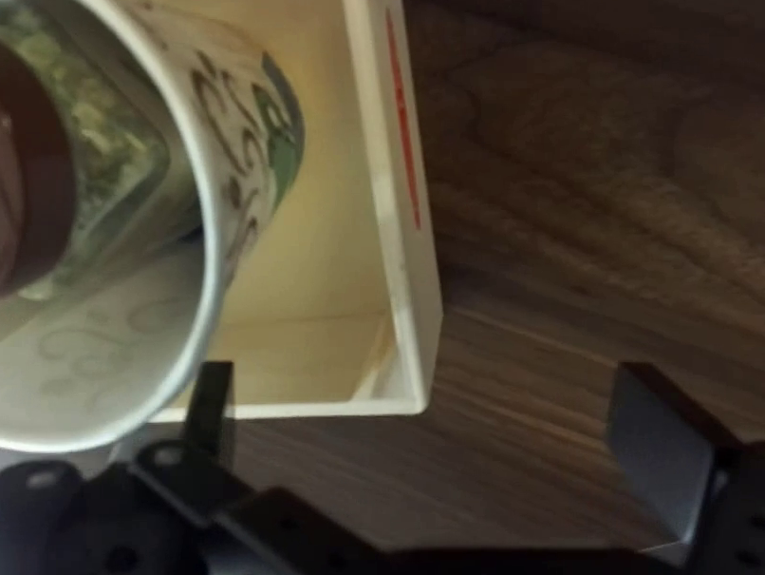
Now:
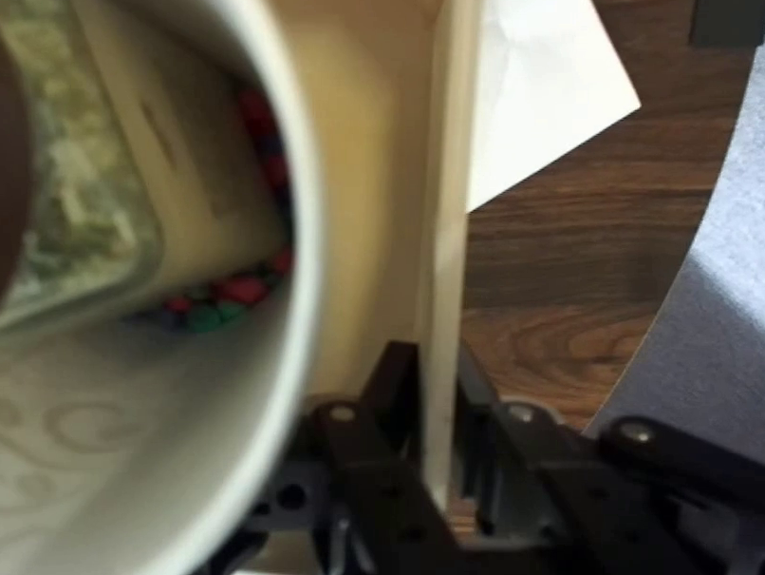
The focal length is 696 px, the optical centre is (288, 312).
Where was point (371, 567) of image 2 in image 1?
on the gripper
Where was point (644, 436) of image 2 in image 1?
on the gripper
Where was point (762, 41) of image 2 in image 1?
out of view
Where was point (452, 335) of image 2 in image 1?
moved
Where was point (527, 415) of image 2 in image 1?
on the gripper
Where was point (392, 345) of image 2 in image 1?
moved
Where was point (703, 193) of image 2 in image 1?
out of view
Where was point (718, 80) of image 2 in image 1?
out of view
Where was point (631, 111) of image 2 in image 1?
out of view
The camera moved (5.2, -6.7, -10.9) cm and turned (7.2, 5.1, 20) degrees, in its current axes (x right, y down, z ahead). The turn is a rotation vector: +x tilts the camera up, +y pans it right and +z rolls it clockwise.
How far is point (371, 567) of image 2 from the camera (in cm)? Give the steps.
In image 1: it moves with the camera, so can't triangulate
Estimated depth ≈ 8.7 cm
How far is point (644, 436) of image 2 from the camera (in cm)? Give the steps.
In image 1: it moves with the camera, so can't triangulate
Estimated depth ≈ 11.8 cm
